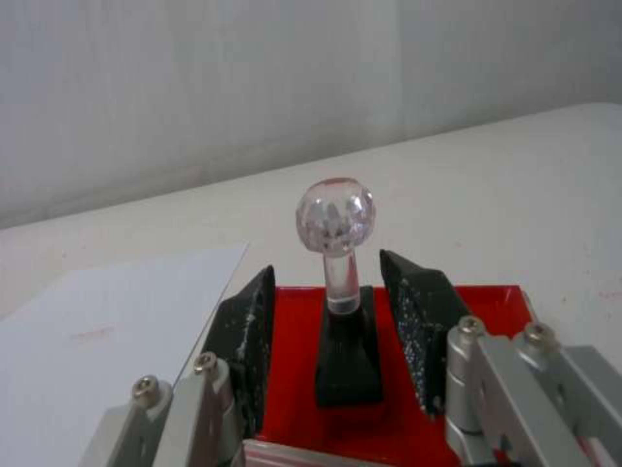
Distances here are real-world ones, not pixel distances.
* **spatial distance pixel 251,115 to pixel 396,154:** 232 mm
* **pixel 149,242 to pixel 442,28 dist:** 449 mm
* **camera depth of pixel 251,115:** 502 mm
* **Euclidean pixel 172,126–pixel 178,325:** 358 mm
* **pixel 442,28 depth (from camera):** 445 mm
